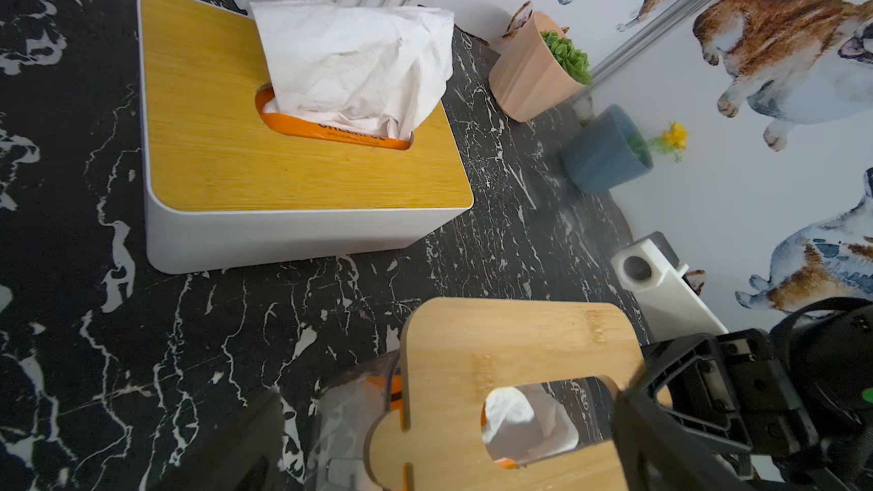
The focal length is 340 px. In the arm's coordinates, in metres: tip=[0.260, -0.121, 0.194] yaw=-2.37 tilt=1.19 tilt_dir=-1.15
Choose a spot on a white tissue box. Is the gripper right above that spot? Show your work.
White tissue box: pixel (255, 195)
Where the gripper would land: (373, 420)
Error right in the picture ≈ -0.057 m
Error up in the picture ≈ 0.095 m
Picture right, in the arm's axes = (cos(yaw), sin(yaw)) = (cos(-2.37), sin(-2.37)) = (-0.717, -0.697)
Picture up, in the arm's axes = (-sin(yaw), cos(yaw)) = (0.697, -0.717)
Move = error right * picture right + error up * picture up = -0.057 * (-0.717, -0.697) + 0.095 * (0.697, -0.717) = (0.107, -0.028) m
Target = tip + move = (0.260, -0.121) + (0.107, -0.028) = (0.367, -0.149) m
Length of the move = sqrt(0.107^2 + (-0.028)^2) = 0.111 m
Lined up (within 0.02 m)? 0.111 >= 0.02, so no
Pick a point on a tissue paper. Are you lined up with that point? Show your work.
Tissue paper: pixel (357, 63)
Where the gripper would land: (373, 420)
Error right in the picture ≈ -0.034 m
Error up in the picture ≈ 0.174 m
Picture right, in the arm's axes = (cos(yaw), sin(yaw)) = (cos(-2.37), sin(-2.37)) = (-0.717, -0.697)
Picture up, in the arm's axes = (-sin(yaw), cos(yaw)) = (0.697, -0.717)
Move = error right * picture right + error up * picture up = -0.034 * (-0.717, -0.697) + 0.174 * (0.697, -0.717) = (0.146, -0.101) m
Target = tip + move = (0.260, -0.121) + (0.146, -0.101) = (0.406, -0.222) m
Length of the move = sqrt(0.146^2 + (-0.101)^2) = 0.178 m
Lined up (within 0.02 m)? 0.178 >= 0.02, so no
